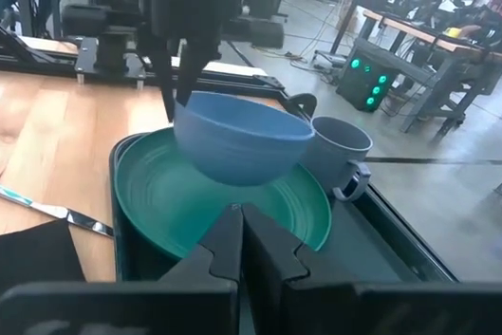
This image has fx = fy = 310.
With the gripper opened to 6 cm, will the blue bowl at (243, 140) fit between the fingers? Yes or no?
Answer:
No
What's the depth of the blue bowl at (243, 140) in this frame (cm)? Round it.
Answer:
26 cm
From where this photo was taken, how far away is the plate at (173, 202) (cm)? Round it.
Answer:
36 cm
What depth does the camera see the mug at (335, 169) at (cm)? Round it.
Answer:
41 cm
